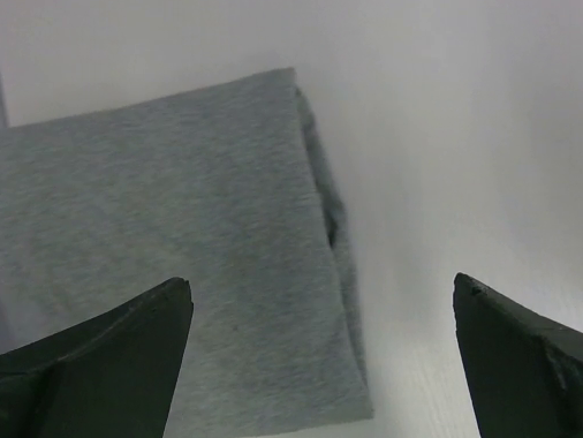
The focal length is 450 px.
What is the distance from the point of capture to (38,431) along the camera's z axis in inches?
2.83

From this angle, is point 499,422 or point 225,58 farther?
point 225,58

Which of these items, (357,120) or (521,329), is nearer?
(521,329)

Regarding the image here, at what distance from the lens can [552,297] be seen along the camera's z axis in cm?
26.9

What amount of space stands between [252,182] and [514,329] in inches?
7.76

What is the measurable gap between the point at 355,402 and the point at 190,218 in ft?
0.499

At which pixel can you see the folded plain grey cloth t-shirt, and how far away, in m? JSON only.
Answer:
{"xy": [174, 265], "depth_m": 0.286}

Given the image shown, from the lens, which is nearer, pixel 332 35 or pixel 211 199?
pixel 211 199

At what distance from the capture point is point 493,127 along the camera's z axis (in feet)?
0.936

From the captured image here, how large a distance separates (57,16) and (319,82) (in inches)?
8.35

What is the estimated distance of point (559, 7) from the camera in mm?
284

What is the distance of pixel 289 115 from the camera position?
10.88 inches

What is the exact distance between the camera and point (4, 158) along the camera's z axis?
0.316 metres

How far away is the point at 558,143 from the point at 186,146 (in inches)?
9.29

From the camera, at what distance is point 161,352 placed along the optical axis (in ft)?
0.404

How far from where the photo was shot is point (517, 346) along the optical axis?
0.311 ft

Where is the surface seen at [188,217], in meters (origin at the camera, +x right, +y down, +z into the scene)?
(-0.064, -0.001, 0.284)

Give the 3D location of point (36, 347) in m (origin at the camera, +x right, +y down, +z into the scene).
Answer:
(-0.051, 0.026, 0.091)
